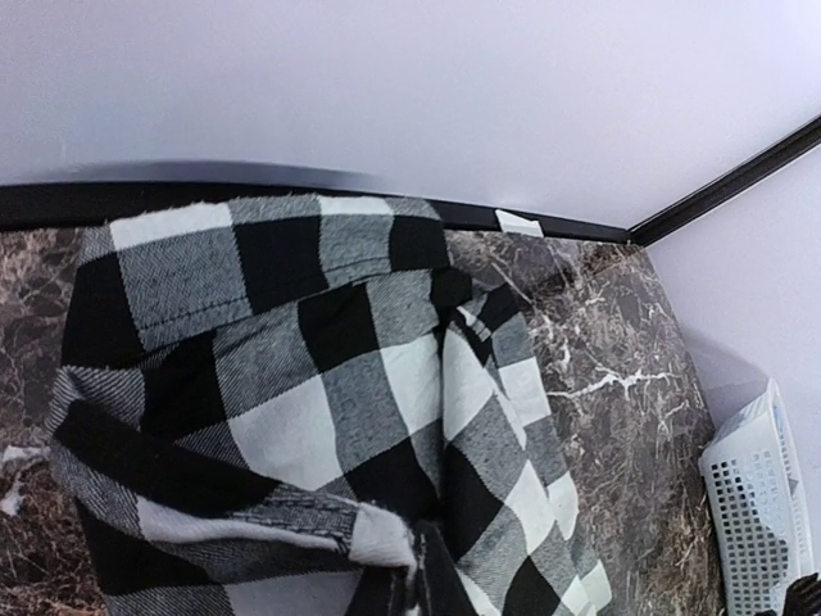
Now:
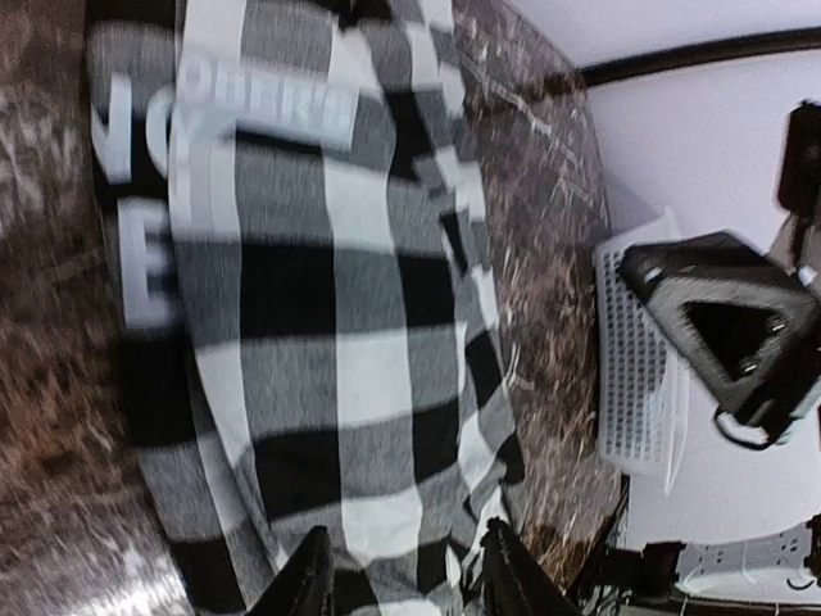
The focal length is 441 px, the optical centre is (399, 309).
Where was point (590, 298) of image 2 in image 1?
[704, 512]
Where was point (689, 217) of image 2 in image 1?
[779, 355]
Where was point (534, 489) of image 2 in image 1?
out of view
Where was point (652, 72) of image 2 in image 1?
[706, 208]
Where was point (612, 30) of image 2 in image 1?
[662, 190]
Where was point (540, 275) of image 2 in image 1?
[659, 555]
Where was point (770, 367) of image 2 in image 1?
out of view
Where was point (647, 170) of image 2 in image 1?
[726, 319]
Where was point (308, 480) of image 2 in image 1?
out of view
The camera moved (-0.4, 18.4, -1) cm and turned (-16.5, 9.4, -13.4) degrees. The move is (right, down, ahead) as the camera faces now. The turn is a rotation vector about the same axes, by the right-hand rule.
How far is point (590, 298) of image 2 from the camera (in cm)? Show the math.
In image 1: (704, 512)
Lens distortion: too large to triangulate
Estimated depth ≈ 49.7 cm
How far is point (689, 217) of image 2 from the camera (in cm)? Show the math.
In image 1: (779, 355)
Lens distortion: too large to triangulate
Estimated depth ≈ 59.9 cm
